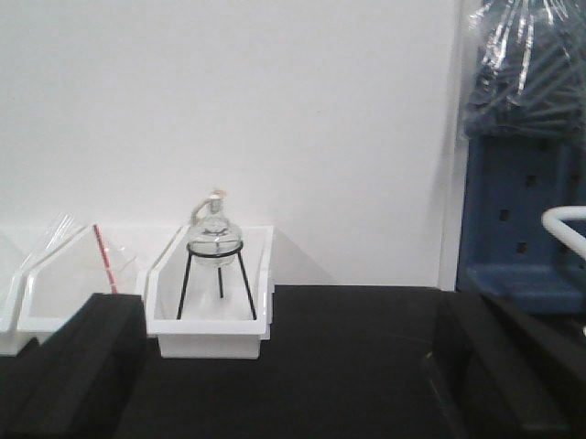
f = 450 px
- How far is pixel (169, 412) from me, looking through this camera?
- 0.510 m
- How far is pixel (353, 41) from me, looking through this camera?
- 0.678 m
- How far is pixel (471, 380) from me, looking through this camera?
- 0.090 m
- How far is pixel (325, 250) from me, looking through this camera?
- 0.778 m
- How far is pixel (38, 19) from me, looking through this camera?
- 0.672 m
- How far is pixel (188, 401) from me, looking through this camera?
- 0.526 m
